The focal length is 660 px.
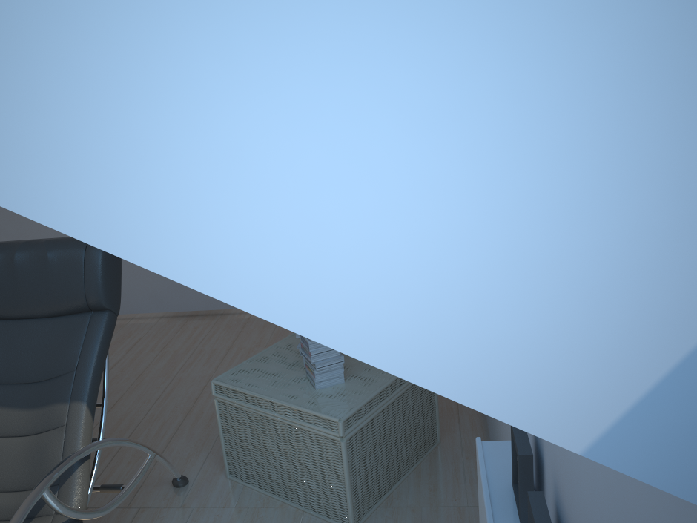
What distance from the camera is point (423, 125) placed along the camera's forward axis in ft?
1.20

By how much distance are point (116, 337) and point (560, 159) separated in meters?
4.94

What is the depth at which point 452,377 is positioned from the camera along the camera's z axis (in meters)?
0.41

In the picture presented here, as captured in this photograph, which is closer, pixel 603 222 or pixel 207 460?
pixel 603 222

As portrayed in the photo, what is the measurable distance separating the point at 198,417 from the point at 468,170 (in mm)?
3529

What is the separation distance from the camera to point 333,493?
2.68m

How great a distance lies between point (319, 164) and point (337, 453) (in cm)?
236

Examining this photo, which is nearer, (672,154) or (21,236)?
(672,154)

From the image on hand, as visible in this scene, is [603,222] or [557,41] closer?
[557,41]

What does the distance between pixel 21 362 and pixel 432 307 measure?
2.53 metres

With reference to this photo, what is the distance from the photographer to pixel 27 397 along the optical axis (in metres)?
2.47

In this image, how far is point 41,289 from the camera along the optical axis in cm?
255

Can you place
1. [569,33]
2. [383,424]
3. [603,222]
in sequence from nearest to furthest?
[569,33]
[603,222]
[383,424]

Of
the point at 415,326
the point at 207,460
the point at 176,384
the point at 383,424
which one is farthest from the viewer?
the point at 176,384

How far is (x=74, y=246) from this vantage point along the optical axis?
8.32 feet

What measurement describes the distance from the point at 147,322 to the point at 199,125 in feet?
16.5

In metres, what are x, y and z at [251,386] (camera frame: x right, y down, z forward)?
(-0.42, 0.54, 2.86)

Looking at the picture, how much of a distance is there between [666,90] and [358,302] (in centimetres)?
21

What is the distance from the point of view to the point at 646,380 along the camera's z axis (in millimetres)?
398

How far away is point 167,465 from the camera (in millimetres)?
2915

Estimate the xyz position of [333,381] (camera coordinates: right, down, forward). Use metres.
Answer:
(-0.06, 0.51, 2.79)

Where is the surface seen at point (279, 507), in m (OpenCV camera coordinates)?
(-0.30, 1.06, 2.85)

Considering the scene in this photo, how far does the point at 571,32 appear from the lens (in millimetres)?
345
